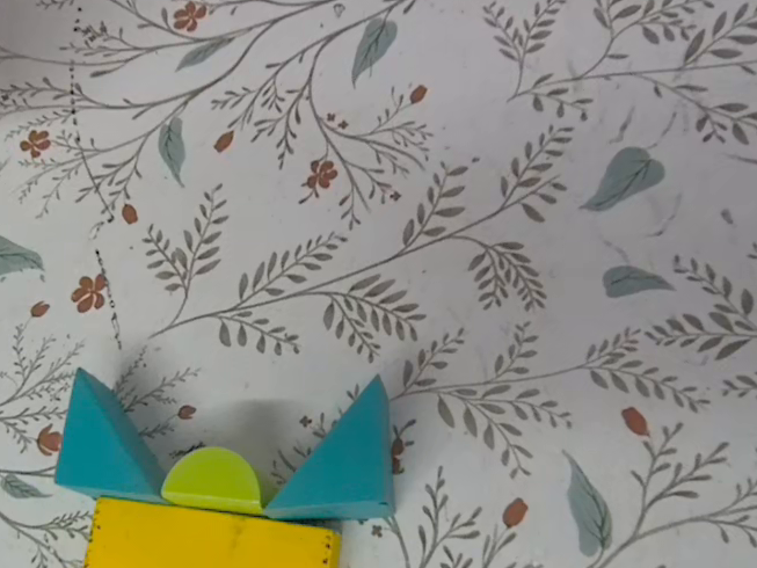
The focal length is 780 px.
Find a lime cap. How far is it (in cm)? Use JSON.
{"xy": [215, 482], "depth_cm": 26.3}
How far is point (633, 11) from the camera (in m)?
0.32
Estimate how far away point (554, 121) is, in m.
0.31
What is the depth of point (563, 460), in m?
0.27
